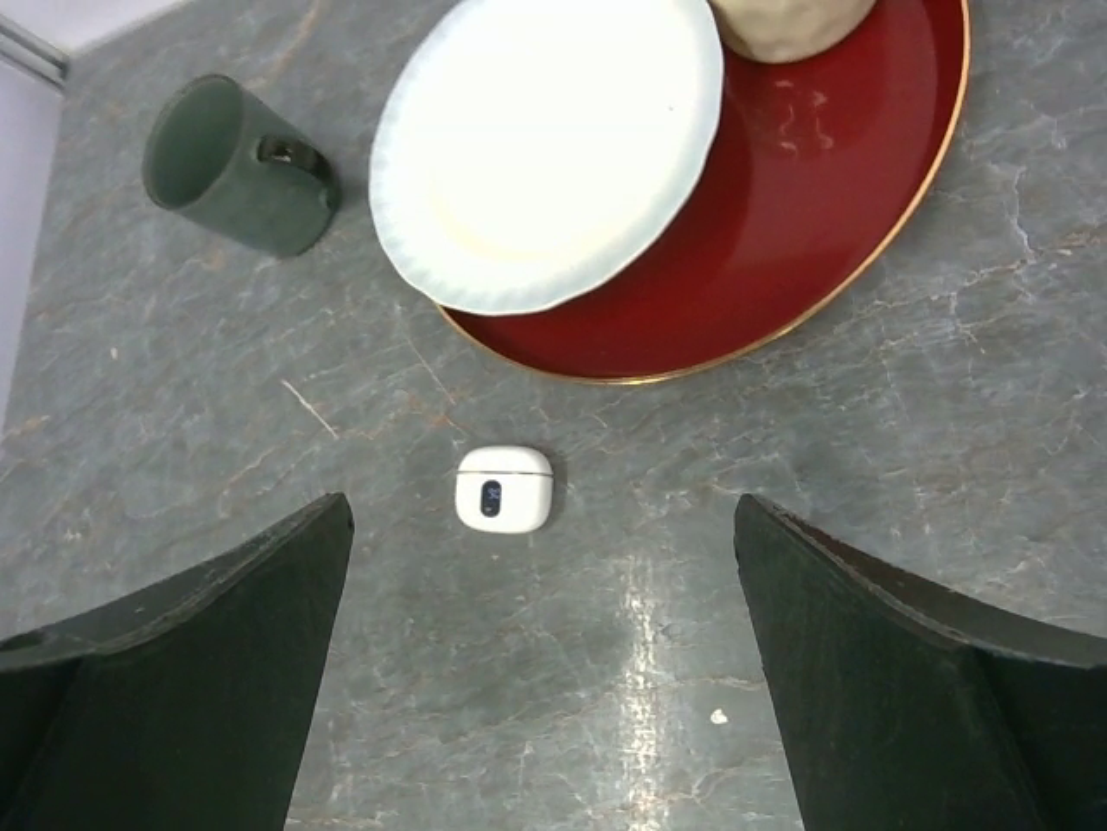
To grasp the white charging case at pixel (505, 483), the gripper must open about 52 mm.
The z-distance from the camera to the red tray at pixel (832, 139) is 325 mm.
